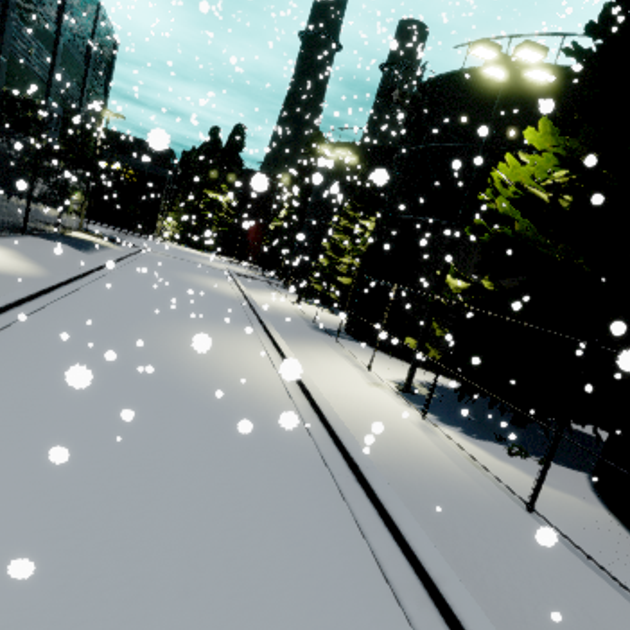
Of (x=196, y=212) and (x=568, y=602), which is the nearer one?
(x=568, y=602)

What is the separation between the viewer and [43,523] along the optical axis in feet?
18.3

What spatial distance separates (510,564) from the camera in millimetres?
7617

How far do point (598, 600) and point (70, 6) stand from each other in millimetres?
37942

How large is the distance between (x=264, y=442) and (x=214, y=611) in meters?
4.98

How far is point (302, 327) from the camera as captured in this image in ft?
90.6

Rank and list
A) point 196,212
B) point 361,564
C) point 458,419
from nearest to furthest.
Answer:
point 361,564 < point 458,419 < point 196,212

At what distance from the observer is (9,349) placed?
11159 mm

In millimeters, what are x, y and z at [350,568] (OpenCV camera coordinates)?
(419, 2974, 6393)

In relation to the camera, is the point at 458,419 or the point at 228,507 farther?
the point at 458,419

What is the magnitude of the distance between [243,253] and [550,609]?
7526 cm

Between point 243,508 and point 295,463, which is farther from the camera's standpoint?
point 295,463

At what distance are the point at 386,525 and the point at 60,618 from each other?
452cm

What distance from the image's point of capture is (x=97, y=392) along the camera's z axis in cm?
1007

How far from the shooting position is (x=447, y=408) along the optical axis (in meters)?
17.2

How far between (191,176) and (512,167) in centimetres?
6603

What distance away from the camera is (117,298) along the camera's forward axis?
20819 millimetres

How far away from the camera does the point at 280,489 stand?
810cm

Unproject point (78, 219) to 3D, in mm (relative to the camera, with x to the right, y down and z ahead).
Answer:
(-19343, -7400, 47653)

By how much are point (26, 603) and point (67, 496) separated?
1.93 meters

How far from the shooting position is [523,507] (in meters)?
10.00

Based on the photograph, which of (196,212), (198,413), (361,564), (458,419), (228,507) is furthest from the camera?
(196,212)

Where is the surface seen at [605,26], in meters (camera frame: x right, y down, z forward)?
(7.71, -7.51, 16.41)
